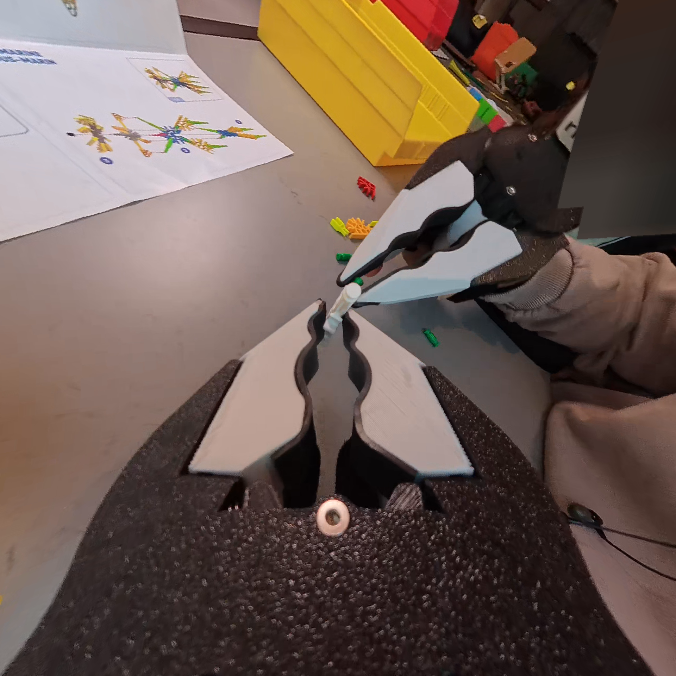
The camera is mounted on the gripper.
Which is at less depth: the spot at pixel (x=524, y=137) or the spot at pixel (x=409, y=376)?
the spot at pixel (x=409, y=376)
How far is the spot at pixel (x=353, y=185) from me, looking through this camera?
340mm
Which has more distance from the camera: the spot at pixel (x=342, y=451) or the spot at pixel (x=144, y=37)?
the spot at pixel (x=144, y=37)
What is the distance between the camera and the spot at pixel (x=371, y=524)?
51mm
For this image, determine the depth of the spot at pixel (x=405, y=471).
65mm
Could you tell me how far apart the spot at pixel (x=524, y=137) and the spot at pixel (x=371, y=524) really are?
223mm
